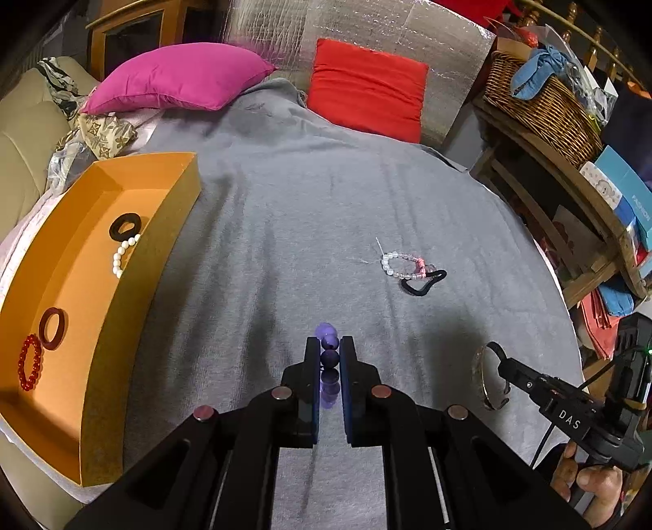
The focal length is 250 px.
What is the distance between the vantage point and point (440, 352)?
0.236 m

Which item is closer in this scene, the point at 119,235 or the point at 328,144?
the point at 119,235

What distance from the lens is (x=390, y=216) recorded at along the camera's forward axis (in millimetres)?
350

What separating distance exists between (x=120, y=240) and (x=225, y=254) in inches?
5.53

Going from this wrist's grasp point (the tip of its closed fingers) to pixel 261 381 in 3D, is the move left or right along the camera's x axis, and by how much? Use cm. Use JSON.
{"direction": "left", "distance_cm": 5.3}

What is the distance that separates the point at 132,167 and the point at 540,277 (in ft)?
2.535

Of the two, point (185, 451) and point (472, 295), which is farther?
point (472, 295)

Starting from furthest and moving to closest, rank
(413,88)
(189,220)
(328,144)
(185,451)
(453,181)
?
(413,88), (453,181), (328,144), (189,220), (185,451)

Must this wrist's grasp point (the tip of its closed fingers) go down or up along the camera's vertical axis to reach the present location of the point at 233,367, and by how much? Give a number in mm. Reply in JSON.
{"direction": "down", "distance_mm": 37}

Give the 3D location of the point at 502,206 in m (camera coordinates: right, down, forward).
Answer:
(0.478, -0.199, 0.532)

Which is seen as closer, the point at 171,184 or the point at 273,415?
the point at 273,415

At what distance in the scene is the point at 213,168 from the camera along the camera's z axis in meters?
0.338

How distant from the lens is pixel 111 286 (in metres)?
0.192

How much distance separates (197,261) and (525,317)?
0.471 m

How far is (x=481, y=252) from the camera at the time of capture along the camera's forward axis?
364 mm

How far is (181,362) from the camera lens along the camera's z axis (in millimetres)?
176

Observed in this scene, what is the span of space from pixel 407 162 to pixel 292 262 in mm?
415

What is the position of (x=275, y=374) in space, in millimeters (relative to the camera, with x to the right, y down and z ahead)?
(-42, 78, 194)

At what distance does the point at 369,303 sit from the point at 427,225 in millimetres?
192

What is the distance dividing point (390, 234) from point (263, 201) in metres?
0.176

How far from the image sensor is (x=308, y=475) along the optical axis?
0.153 m

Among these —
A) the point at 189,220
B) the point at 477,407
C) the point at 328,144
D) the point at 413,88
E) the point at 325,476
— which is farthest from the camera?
the point at 413,88

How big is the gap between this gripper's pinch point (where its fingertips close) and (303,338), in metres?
0.094

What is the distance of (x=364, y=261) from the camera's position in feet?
0.938

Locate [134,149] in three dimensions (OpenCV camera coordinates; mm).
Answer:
(-431, -293, 380)

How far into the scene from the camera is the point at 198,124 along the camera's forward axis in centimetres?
39.4

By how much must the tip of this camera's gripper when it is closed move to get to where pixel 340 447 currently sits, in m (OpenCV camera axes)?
(0.012, 0.101, 0.040)
